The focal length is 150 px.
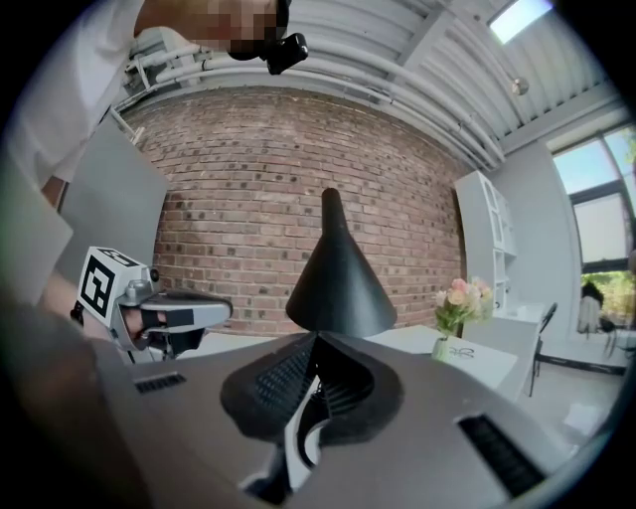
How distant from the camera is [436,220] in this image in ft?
3.297

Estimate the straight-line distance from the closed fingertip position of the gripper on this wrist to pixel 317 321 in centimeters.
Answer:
3.6

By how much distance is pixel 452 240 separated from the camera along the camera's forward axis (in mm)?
1035

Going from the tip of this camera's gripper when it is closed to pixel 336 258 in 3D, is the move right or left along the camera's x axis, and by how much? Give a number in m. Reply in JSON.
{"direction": "right", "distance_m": 0.028}

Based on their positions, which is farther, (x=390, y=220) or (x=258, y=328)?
(x=390, y=220)

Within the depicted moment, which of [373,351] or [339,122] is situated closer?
[373,351]

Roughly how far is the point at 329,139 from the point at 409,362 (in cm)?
113.4

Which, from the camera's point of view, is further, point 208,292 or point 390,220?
point 390,220

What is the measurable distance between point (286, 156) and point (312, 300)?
88.9 centimetres

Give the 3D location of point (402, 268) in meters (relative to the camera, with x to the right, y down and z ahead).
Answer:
(0.523, 0.094, 0.869)

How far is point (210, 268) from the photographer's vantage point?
62.8 cm

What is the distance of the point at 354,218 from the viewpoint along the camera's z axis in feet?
2.702

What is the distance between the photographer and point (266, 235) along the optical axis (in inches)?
27.76

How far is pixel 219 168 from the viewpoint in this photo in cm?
67.8

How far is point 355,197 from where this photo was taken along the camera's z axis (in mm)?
841

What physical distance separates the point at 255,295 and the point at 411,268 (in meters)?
0.935

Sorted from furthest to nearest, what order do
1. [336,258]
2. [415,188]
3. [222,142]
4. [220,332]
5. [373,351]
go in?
[415,188]
[222,142]
[220,332]
[336,258]
[373,351]

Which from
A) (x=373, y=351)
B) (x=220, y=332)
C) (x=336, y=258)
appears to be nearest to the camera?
(x=373, y=351)

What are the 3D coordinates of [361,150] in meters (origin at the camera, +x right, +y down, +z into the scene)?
(0.288, -0.717, 0.901)

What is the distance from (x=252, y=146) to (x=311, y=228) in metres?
0.613

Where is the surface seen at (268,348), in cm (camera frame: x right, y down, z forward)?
(-3.0, 5.7, 7.9)

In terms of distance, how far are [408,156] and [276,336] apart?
5.229 feet

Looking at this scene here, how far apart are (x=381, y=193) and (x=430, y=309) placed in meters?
0.887

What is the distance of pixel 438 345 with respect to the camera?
0.337 m

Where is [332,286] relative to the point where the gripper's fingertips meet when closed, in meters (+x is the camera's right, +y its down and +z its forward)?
(0.021, -0.017, 0.054)

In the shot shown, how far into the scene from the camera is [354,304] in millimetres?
145

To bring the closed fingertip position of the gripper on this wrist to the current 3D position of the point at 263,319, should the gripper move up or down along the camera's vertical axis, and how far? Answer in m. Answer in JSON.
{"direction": "down", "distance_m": 0.261}
